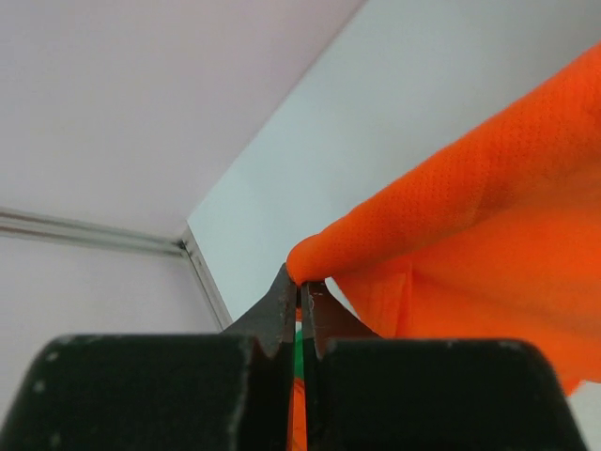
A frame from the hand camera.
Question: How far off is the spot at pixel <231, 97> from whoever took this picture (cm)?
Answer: ~61.7 cm

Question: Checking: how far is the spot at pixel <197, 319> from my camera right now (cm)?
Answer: ~71.1 cm

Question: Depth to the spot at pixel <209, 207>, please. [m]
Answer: ~0.733 m

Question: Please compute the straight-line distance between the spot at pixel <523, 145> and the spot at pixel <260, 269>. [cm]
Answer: ~55.1 cm

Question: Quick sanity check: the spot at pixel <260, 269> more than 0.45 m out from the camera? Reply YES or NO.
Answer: YES

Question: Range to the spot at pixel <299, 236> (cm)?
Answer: ~59.2 cm

